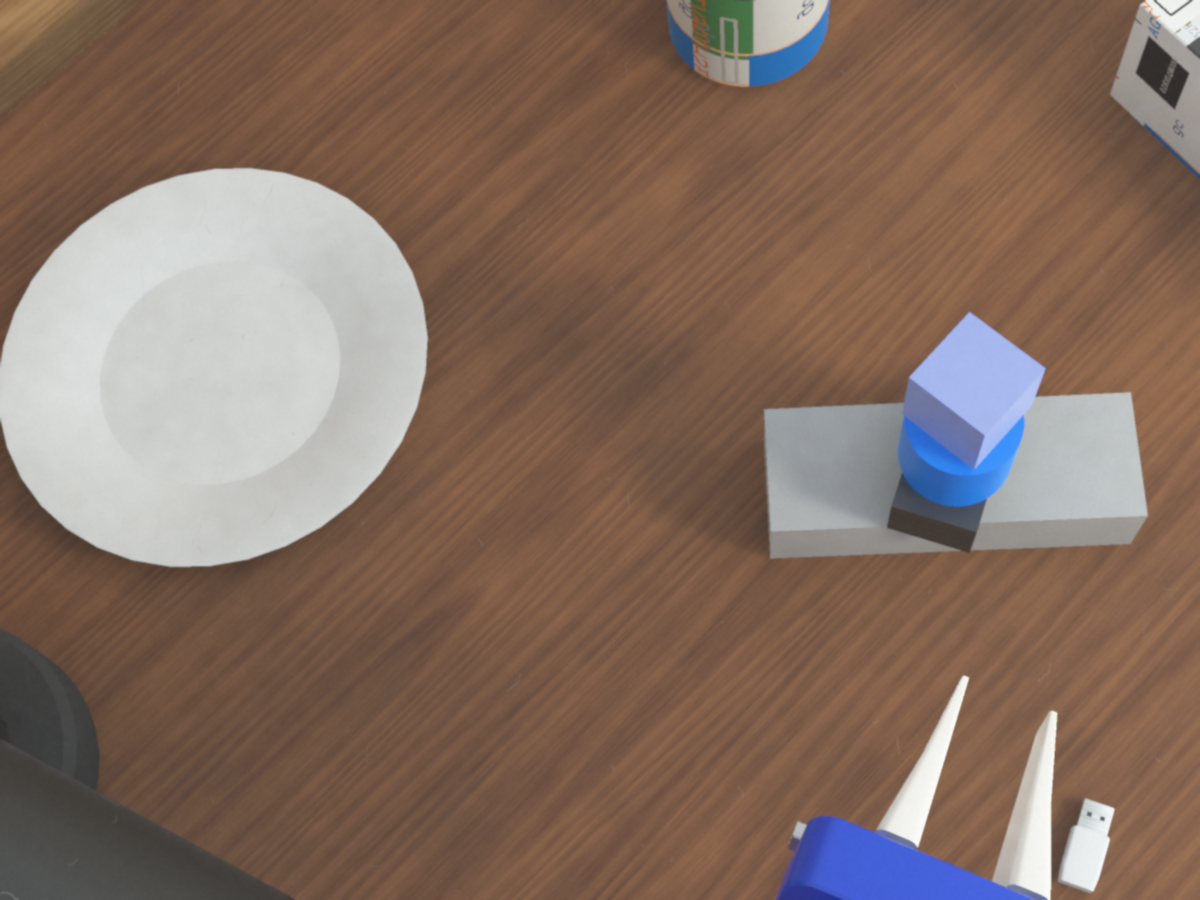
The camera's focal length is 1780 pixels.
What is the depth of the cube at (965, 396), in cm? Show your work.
True span ≈ 4.5 cm
Edge pixels: (934, 437), (1008, 342)
Span in pixels = √((1008 − 934)² + (437 − 342)²) = 120 px
Depth = focal length × true span / span in pixels = 1780 × 4.5 / 120 = 66.8 cm
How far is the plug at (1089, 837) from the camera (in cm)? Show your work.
True span ≈ 3.5 cm
Edge pixels: (1075, 887), (1099, 803)
Span in pixels = √((1099 − 1075)² + (887 − 803)²) = 87 px
Depth = focal length × true span / span in pixels = 1780 × 3.5 / 87 = 71.6 cm
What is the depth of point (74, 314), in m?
0.823
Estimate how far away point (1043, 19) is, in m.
0.851
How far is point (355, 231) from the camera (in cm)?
82.2
